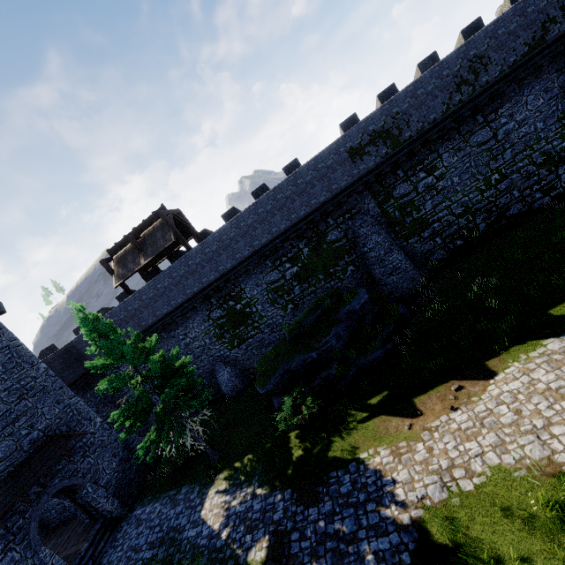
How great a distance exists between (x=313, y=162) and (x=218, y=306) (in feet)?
38.5

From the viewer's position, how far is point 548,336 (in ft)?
32.1

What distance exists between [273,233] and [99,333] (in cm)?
1098

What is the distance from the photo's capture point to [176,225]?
21.8 m

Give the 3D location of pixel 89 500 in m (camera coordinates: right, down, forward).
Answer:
(-11.23, 12.67, 16.45)

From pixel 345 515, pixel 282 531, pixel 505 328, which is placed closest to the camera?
pixel 345 515

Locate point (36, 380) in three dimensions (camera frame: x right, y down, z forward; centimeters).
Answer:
(-1488, 596, 1709)

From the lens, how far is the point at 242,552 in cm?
991

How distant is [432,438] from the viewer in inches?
364

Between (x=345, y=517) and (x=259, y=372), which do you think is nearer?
(x=345, y=517)

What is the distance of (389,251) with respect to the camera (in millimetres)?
17500

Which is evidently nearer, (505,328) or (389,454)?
(389,454)

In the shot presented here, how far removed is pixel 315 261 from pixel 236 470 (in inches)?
501

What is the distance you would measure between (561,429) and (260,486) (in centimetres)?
1042

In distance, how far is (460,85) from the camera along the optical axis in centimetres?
1530

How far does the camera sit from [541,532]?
610cm

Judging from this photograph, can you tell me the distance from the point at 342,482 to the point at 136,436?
1685 centimetres

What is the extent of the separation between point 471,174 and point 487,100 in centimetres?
381

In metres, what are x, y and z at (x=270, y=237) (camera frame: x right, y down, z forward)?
(-0.78, -2.91, 18.45)

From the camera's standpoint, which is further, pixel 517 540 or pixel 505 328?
pixel 505 328

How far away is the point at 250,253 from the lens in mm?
18797

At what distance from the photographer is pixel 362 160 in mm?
16719

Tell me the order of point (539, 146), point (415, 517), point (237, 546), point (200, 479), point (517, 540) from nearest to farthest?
1. point (517, 540)
2. point (415, 517)
3. point (237, 546)
4. point (200, 479)
5. point (539, 146)
